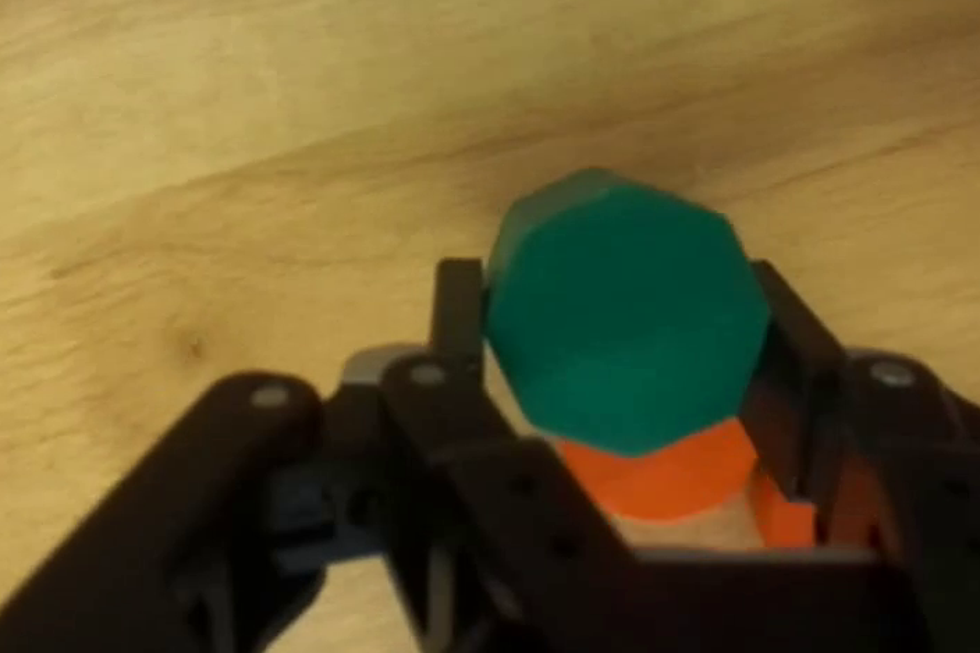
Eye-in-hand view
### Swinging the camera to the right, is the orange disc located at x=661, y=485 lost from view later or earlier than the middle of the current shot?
Later.

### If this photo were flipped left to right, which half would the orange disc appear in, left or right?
Left.

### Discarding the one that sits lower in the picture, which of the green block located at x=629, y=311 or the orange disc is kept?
The green block.

